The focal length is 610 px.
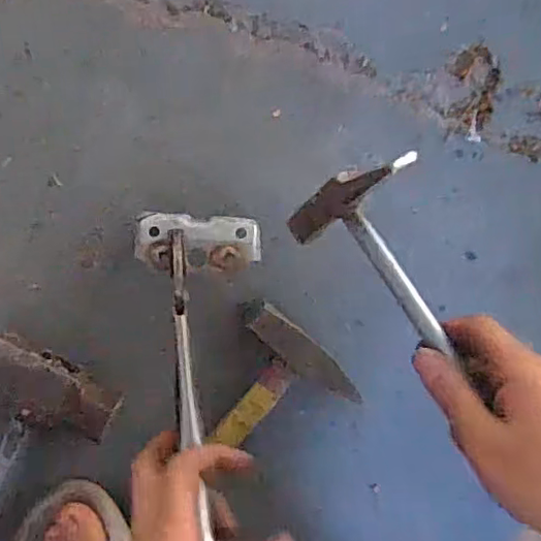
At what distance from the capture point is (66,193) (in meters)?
0.461

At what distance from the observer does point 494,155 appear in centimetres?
52.4

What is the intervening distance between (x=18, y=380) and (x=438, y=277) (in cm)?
34.7

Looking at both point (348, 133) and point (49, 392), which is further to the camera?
point (348, 133)

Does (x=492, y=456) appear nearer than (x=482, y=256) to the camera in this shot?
Yes

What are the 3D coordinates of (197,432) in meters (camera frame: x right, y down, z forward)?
(-0.047, 0.098, 0.376)

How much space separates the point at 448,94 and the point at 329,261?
16.4 cm

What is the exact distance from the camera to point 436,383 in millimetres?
368

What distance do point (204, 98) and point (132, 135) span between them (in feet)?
0.210

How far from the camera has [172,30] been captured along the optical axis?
0.451m

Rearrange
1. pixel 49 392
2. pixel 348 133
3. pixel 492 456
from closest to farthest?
pixel 492 456, pixel 49 392, pixel 348 133

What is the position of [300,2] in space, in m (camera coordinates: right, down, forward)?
(0.021, -0.208, 0.467)

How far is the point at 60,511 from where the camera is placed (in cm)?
48.1

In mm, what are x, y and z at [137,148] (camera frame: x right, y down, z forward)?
(-107, -98, 470)

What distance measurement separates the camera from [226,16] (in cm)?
45.6

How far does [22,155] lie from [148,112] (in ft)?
0.338

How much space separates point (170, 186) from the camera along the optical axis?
485 mm

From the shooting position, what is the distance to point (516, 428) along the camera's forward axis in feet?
1.098

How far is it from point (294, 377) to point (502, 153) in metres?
0.250

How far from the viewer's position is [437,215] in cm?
52.1

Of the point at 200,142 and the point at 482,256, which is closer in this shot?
the point at 200,142

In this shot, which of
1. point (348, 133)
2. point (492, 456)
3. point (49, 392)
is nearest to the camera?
point (492, 456)

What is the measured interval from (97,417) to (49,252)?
133 mm
